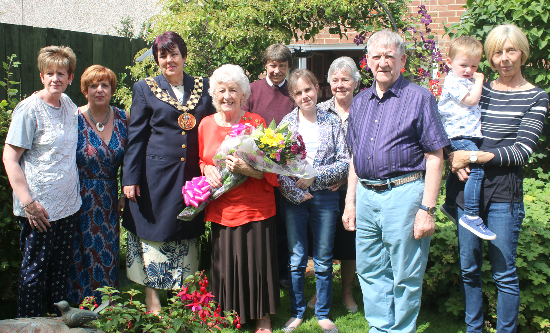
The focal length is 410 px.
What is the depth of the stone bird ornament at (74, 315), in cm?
160.3
